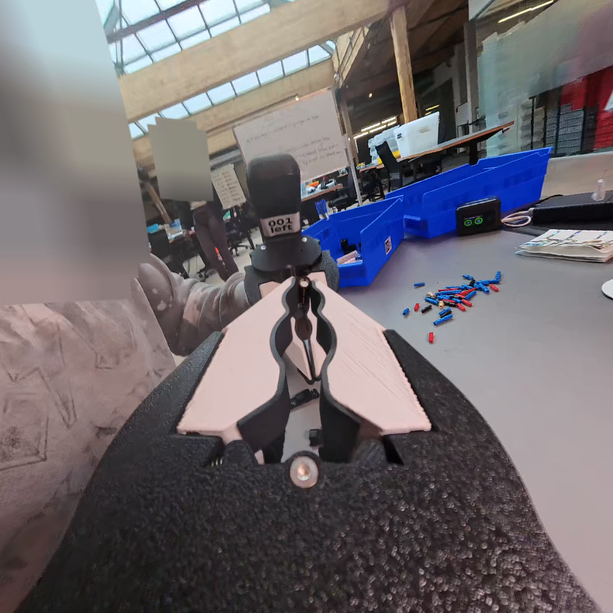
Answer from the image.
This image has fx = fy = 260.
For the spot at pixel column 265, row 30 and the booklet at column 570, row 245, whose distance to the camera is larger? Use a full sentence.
Between the spot at pixel column 265, row 30 and the booklet at column 570, row 245, the object deeper in the scene is the spot at pixel column 265, row 30.
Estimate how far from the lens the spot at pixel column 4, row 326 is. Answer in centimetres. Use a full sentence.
The spot at pixel column 4, row 326 lies at roughly 17.5cm from the camera.
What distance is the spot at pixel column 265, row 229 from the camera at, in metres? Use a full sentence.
The spot at pixel column 265, row 229 is at a depth of 0.262m.
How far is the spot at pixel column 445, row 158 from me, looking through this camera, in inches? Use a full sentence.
The distance between the lens and the spot at pixel column 445, row 158 is 173.2in.
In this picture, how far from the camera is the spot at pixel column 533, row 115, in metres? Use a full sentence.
Relative to the camera, the spot at pixel column 533, row 115 sits at a depth of 4.177m.
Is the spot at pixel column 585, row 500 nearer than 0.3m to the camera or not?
Yes
